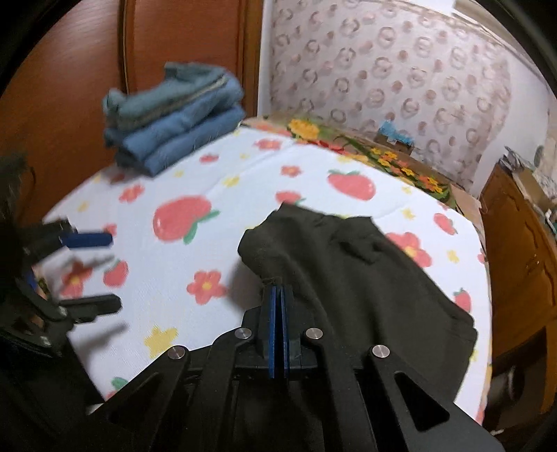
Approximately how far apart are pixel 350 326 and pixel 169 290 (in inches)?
6.17

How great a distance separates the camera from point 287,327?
86mm

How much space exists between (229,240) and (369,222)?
0.155 m

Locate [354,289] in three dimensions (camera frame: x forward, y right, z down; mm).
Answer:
(172, 67, 42)

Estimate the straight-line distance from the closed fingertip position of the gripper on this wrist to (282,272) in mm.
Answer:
39

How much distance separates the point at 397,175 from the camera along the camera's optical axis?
35.33 inches

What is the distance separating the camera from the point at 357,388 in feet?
0.169

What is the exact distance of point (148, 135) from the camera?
26.2 centimetres

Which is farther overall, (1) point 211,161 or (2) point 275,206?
(1) point 211,161

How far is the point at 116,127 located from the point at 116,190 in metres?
0.114

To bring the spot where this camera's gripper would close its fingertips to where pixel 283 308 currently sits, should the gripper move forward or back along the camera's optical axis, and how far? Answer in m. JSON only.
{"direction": "back", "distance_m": 0.030}

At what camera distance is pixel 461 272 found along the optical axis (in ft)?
0.698

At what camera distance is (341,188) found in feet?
1.002

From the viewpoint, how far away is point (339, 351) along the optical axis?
69 mm

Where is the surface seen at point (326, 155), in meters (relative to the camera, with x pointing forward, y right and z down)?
(0.372, 0.094, -0.152)

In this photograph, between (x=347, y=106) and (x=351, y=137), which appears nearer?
(x=351, y=137)

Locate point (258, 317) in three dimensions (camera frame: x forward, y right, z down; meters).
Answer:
(0.093, -0.007, 0.034)

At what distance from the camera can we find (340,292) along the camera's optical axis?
0.167 m

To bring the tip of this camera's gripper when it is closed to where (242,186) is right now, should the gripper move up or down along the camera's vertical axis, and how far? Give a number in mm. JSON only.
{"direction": "up", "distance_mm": 109}

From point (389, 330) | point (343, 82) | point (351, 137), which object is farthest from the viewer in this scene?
point (343, 82)

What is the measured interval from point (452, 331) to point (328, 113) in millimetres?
2089

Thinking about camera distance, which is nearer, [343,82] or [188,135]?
[188,135]

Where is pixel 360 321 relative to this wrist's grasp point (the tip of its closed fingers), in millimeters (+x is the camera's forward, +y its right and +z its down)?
(26, 66, 28)

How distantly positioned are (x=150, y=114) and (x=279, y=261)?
0.979 feet

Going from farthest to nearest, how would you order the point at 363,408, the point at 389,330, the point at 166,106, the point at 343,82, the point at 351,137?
the point at 343,82
the point at 351,137
the point at 166,106
the point at 389,330
the point at 363,408

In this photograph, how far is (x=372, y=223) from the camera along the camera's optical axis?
0.755ft

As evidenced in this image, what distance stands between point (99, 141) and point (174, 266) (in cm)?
75.5
